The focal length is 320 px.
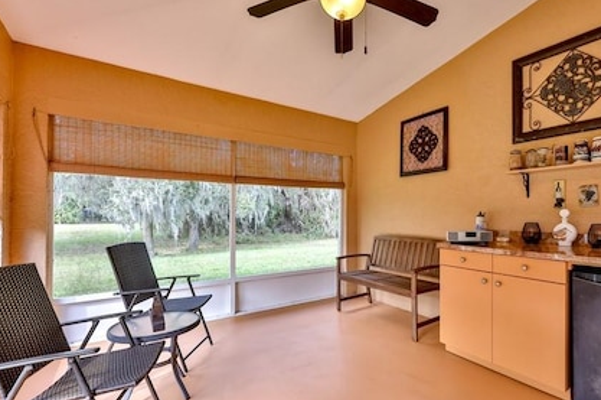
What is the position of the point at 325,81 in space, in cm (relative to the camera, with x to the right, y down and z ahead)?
(32, -131, 367)

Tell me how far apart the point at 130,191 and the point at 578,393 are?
4060mm

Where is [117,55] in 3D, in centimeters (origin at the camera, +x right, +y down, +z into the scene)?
(-155, -126, 325)

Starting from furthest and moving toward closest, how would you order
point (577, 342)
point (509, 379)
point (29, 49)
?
point (29, 49)
point (509, 379)
point (577, 342)

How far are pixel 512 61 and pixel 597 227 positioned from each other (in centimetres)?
163

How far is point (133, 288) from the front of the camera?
2827 mm

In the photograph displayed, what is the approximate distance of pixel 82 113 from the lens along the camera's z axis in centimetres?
332

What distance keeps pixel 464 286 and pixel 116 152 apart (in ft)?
11.2

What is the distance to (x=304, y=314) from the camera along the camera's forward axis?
3891mm

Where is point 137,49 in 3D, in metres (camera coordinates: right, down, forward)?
(-1.34, -1.28, 3.15)

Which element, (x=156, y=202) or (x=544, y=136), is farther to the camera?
(x=156, y=202)

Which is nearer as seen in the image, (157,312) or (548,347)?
(548,347)

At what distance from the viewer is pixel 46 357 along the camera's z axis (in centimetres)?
163

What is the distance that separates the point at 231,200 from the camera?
13.2 feet

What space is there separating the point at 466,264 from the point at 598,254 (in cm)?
89

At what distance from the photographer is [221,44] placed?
3054 millimetres

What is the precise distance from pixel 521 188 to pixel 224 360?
297 cm

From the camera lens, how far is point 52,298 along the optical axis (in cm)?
327

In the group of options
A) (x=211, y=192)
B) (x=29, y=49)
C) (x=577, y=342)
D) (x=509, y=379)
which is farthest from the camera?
(x=211, y=192)

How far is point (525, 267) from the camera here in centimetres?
198

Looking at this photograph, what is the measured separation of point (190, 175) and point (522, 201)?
3320mm

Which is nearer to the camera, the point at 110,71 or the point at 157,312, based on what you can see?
the point at 157,312

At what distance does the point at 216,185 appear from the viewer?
398 cm
